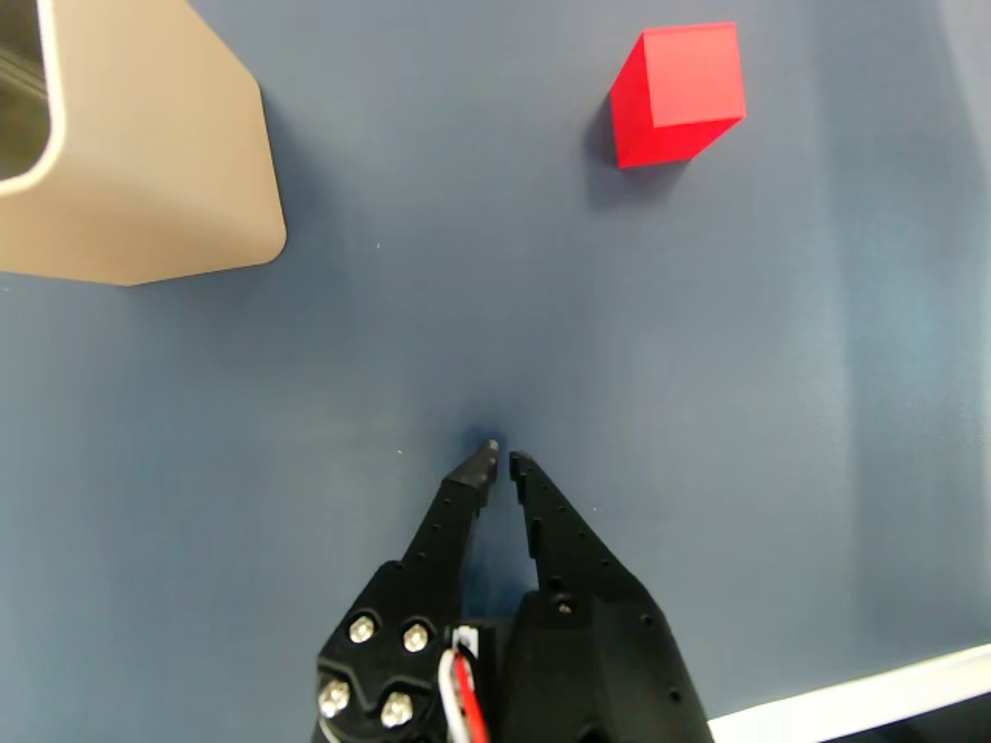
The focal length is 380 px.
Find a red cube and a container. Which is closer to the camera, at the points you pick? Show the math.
Red cube: at (677, 95), depth ~ 12.4 cm
Container: at (130, 154), depth ~ 9.0 cm
Depths: 9.0 < 12.4
Closer to the camera: container
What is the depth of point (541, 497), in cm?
11.4
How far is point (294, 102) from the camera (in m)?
0.156
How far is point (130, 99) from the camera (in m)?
0.091
